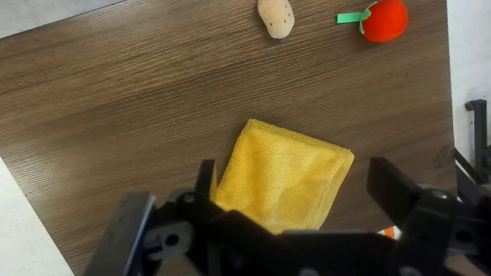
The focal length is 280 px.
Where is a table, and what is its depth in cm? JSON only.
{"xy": [153, 115], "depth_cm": 37.5}
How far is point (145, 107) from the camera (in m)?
0.370
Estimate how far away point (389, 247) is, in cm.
8.8
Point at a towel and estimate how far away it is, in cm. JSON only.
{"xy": [284, 176], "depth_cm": 41.3}
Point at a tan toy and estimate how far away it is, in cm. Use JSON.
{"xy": [277, 19], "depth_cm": 32.8}
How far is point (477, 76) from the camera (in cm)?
119.3
